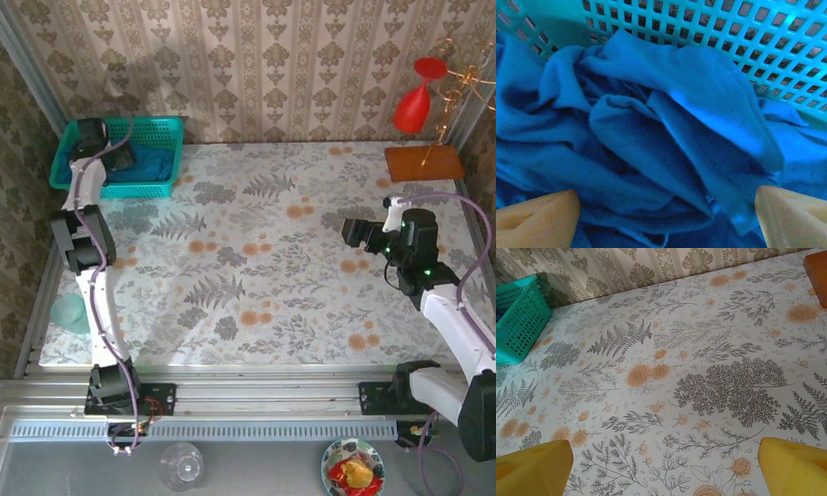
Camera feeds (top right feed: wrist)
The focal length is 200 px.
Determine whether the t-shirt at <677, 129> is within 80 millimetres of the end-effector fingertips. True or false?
true
